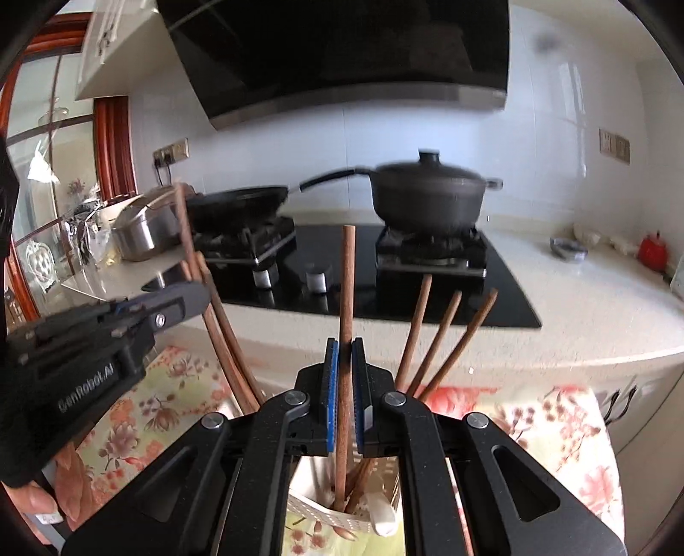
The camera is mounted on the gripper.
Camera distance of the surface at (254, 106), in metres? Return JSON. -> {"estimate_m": 0.634}
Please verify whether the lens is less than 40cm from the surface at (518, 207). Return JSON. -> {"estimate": false}
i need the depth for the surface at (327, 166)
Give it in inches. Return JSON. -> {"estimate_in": 31.1}
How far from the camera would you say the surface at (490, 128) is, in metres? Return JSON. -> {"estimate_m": 0.597}
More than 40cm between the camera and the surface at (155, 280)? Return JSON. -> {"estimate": true}
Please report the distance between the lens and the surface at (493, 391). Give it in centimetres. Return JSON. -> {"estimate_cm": 30.6}
